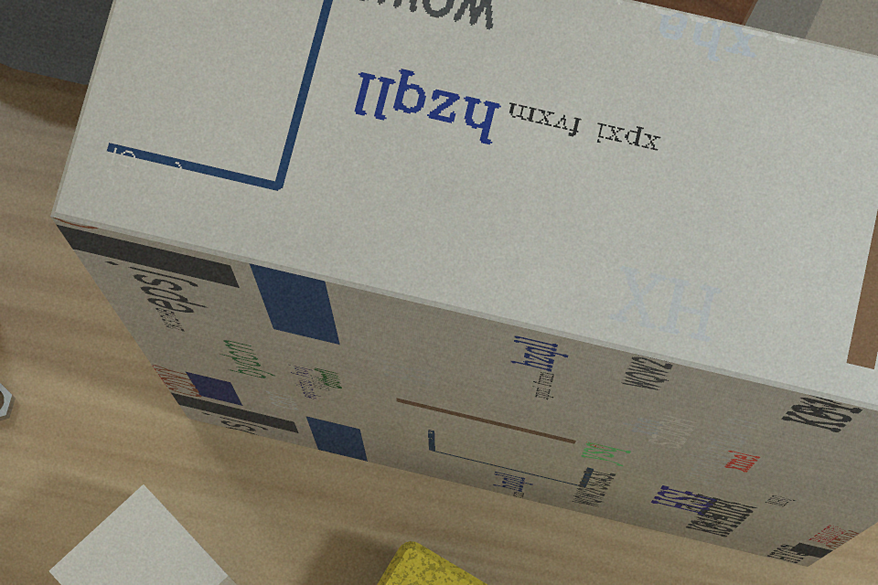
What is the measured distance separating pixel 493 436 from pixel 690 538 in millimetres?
103

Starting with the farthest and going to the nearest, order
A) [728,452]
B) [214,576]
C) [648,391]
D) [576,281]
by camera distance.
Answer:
1. [214,576]
2. [728,452]
3. [648,391]
4. [576,281]

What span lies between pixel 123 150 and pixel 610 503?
8.12 inches

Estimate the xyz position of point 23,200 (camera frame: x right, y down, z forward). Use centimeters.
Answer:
(-11.2, -2.5, 59.3)

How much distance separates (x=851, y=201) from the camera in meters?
0.377

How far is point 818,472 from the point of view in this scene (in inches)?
17.19

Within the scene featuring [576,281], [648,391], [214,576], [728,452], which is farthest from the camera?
[214,576]

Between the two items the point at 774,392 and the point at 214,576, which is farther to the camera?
the point at 214,576

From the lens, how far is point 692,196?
37.7 cm

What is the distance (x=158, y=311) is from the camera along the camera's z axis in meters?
0.439

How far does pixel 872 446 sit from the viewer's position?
39.9 cm

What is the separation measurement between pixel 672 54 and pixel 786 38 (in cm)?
2.0

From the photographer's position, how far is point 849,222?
0.376 metres

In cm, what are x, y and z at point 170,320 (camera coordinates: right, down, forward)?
(-5.4, 0.6, 44.6)

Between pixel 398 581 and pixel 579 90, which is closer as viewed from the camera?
pixel 579 90

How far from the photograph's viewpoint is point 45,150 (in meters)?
0.596

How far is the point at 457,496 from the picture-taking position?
57.5cm

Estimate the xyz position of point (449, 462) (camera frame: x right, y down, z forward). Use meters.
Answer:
(0.003, 0.042, 0.544)

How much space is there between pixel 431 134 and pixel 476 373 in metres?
0.061

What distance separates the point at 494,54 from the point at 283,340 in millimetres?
85

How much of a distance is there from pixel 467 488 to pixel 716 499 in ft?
0.308

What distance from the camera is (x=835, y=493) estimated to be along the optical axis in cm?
45.5

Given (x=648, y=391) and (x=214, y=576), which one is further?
(x=214, y=576)
